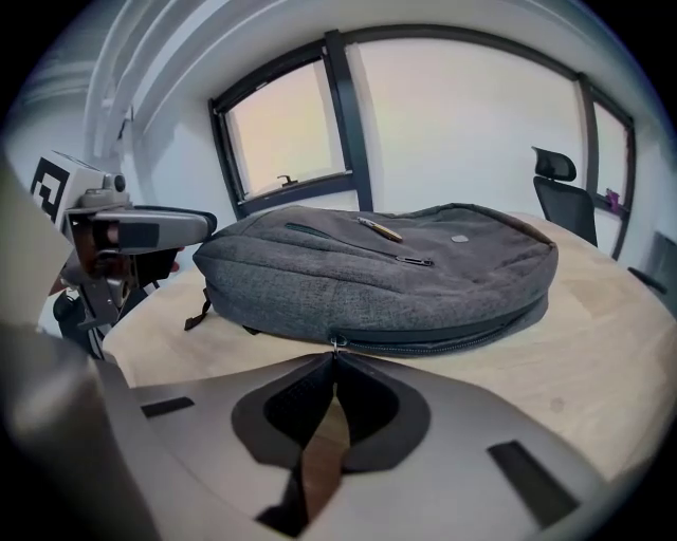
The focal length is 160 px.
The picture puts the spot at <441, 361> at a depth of 0.111 m.
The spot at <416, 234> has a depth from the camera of 0.218 m.
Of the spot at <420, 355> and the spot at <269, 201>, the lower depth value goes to the spot at <420, 355>.
